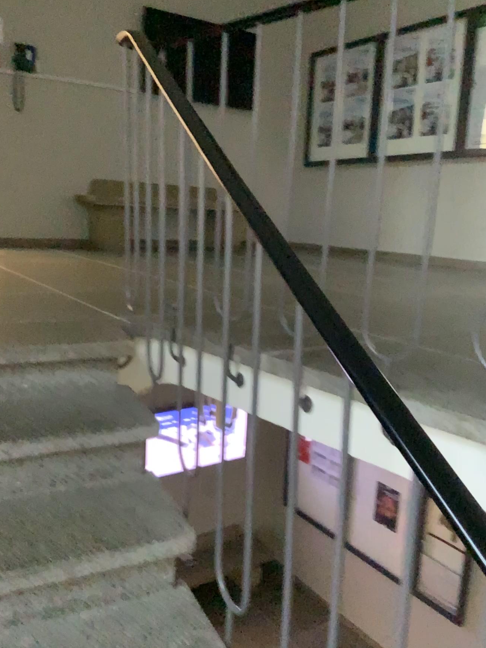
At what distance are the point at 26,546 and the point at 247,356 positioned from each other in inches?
34.6

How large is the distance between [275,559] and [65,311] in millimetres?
1401

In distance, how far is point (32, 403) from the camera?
168cm

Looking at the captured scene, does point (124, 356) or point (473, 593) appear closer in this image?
point (473, 593)

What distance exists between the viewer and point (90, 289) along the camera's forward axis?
289 centimetres

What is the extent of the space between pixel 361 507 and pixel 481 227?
4.39 m

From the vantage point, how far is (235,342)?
208 cm

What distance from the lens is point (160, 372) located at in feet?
6.55

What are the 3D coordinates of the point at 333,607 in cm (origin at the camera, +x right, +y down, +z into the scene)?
(14, 44, 93)

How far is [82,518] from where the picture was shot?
1432 millimetres

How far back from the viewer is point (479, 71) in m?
4.52

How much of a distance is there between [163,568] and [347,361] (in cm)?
89

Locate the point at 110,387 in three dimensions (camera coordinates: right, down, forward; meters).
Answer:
(-0.41, 0.19, 1.82)

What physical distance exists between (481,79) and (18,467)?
445cm

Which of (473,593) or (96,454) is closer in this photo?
(473,593)

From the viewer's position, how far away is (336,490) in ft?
2.94

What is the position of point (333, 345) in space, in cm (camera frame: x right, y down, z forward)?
(13, 3, 85)

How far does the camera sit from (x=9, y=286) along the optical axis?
268 centimetres

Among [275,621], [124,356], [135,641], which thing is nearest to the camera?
[275,621]

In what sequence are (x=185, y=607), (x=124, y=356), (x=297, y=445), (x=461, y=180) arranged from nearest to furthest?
(x=297, y=445) → (x=185, y=607) → (x=124, y=356) → (x=461, y=180)

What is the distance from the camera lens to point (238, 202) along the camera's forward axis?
1054 mm

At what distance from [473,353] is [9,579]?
1.38 metres
